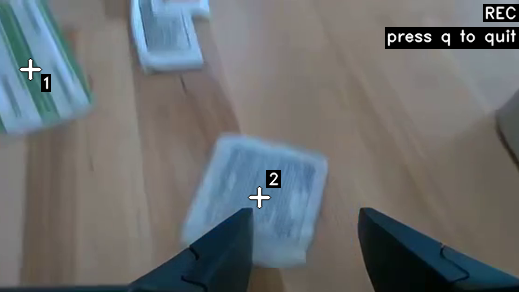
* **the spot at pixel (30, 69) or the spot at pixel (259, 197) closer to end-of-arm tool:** The spot at pixel (259, 197).
